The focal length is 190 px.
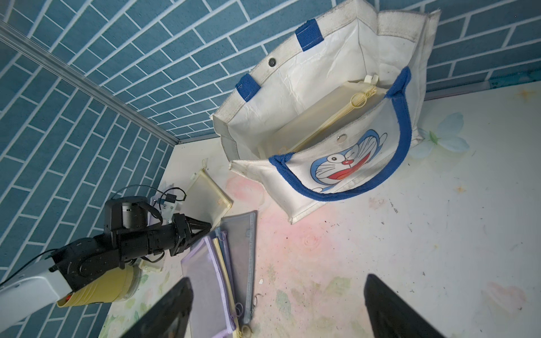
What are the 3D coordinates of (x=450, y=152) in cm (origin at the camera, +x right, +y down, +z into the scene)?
(33.8, -4.0, 35.9)

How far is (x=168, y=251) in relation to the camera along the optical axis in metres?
0.611

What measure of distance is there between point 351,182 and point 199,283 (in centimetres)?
45.5

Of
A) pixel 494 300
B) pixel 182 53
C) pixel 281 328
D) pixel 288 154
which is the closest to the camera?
pixel 288 154

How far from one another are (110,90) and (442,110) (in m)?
0.944

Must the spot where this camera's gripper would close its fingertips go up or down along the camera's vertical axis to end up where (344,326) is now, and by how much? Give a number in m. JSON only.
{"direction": "down", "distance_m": 0.197}

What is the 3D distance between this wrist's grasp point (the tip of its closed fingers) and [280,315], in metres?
0.361

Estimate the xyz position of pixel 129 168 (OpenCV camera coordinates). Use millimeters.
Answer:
(-557, -22, 737)

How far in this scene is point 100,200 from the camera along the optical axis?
0.664 meters

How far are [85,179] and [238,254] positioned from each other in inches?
22.83

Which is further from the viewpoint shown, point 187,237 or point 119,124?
point 119,124

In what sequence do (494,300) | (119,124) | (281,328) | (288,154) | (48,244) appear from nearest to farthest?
(288,154)
(494,300)
(281,328)
(48,244)
(119,124)

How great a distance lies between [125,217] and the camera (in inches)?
15.16

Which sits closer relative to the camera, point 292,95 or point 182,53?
point 292,95

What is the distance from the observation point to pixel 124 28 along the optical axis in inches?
17.00

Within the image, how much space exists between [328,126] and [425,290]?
0.956 feet

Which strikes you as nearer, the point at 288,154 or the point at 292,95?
the point at 288,154

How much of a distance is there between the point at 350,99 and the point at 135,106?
0.750 meters

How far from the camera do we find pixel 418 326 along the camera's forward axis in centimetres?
6.3

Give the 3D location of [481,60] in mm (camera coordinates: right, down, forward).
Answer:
(397, -204, 360)

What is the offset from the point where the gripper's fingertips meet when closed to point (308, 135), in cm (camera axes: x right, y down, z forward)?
(6.5, -11.7, 24.6)

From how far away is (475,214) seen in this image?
31.0cm

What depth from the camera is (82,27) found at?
45.0cm

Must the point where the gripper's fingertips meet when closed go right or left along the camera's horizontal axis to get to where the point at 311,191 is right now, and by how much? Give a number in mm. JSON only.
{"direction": "right", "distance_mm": 58}

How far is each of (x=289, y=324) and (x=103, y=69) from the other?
79.6cm

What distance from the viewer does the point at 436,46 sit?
0.349m

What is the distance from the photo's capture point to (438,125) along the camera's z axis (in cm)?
38.6
